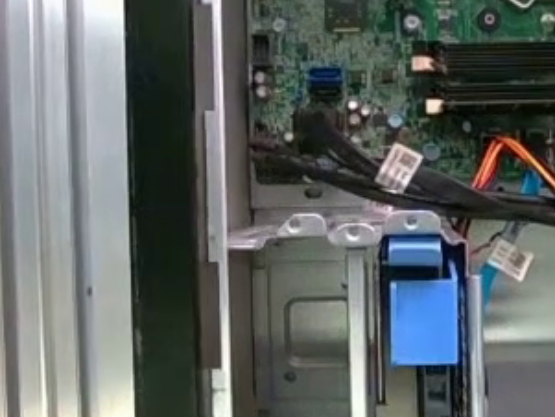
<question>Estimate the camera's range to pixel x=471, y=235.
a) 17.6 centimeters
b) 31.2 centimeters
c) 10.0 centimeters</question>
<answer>b</answer>
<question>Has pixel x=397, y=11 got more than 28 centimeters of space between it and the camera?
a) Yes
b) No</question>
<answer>a</answer>
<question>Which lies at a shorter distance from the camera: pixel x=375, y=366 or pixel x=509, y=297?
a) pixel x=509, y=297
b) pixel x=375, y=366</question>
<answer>b</answer>
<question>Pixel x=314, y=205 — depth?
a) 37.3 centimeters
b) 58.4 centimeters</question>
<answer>a</answer>
